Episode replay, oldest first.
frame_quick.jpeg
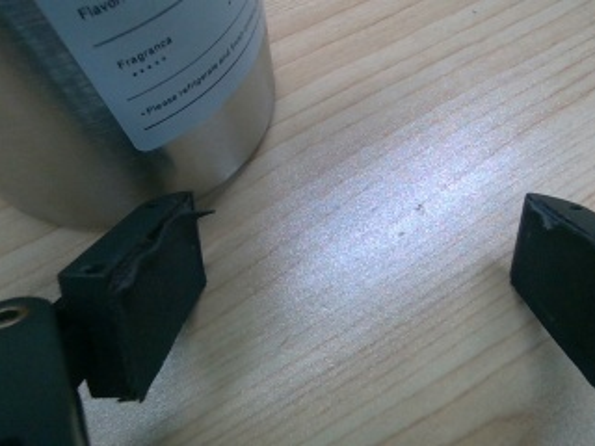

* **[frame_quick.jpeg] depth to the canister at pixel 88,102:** 7.4 centimeters
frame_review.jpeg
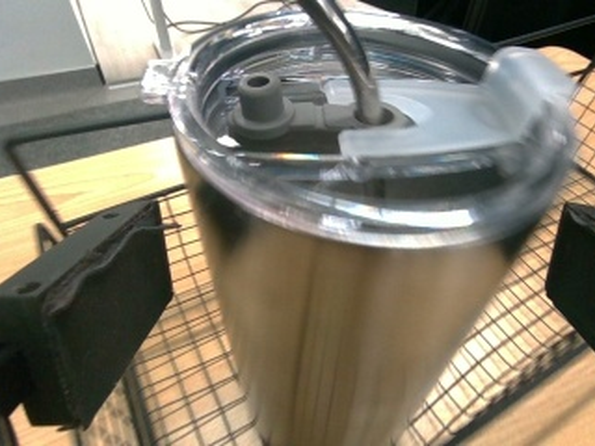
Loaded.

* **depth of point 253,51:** 10.0 centimeters
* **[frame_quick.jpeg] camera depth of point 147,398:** 9.3 centimeters
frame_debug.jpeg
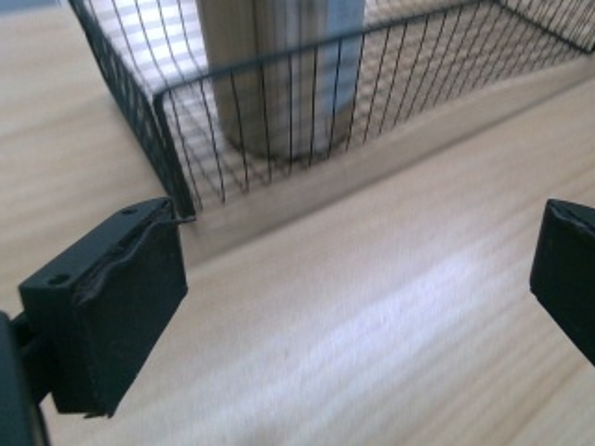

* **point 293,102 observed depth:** 20.9 centimeters
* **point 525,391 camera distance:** 16.1 centimeters
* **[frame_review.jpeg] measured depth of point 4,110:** 142.5 centimeters
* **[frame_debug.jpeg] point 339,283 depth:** 19.2 centimeters
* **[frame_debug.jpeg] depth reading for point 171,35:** 33.0 centimeters
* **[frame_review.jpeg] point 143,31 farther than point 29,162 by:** 35.6 centimeters
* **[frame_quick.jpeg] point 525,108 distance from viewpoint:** 12.1 centimeters
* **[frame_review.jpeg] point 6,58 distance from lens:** 139.8 centimeters
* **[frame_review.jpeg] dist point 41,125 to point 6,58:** 25.6 centimeters
